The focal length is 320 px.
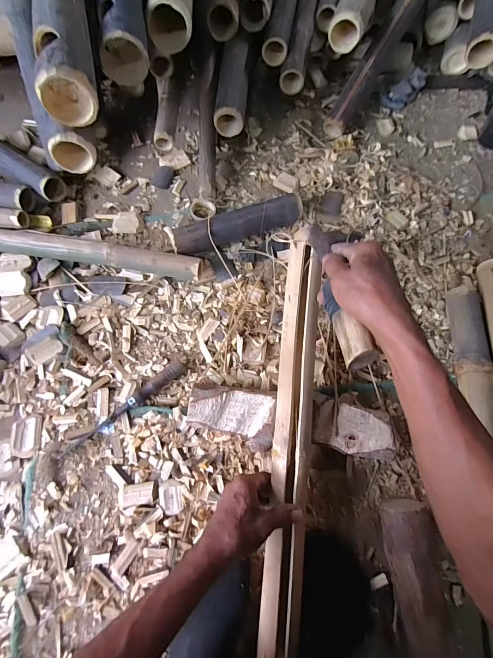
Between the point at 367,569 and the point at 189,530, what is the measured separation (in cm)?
27.4

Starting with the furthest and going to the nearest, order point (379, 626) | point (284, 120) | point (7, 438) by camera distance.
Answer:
point (284, 120) > point (7, 438) > point (379, 626)

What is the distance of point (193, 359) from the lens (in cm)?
58.5

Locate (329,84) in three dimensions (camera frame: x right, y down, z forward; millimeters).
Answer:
(209, -615, 804)

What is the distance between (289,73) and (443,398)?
0.693 m

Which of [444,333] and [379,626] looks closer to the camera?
[379,626]

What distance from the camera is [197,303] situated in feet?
2.013

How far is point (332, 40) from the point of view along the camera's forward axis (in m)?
0.644

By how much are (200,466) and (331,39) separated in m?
0.851

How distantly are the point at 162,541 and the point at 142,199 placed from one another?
0.649m

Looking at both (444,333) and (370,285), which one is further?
(444,333)

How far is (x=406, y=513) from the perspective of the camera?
0.452m

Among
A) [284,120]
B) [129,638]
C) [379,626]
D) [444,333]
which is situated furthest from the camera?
[284,120]

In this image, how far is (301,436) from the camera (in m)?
0.459

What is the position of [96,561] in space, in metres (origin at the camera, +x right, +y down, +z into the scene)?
(-0.223, 0.346, 0.477)

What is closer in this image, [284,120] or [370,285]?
[370,285]

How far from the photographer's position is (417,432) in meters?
0.307

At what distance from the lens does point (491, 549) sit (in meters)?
0.262

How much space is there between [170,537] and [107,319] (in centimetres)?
38.2

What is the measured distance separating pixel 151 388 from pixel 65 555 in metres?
0.270

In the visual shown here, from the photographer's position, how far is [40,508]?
0.495 metres

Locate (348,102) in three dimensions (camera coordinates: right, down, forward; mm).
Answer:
(223, -497, 700)

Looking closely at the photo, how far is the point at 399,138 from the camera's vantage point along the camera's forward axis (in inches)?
29.62
